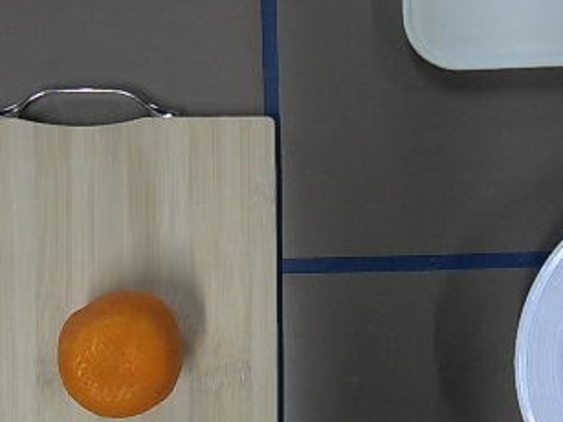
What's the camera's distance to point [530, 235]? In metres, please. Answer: That's 0.547m.
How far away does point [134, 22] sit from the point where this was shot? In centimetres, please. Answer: It's about 53.8cm away.
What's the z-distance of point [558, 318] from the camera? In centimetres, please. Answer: Depth: 52.0cm.
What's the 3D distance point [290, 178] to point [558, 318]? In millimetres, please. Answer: 186mm or so.
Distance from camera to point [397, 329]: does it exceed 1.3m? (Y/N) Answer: N
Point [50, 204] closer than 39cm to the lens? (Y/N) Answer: N
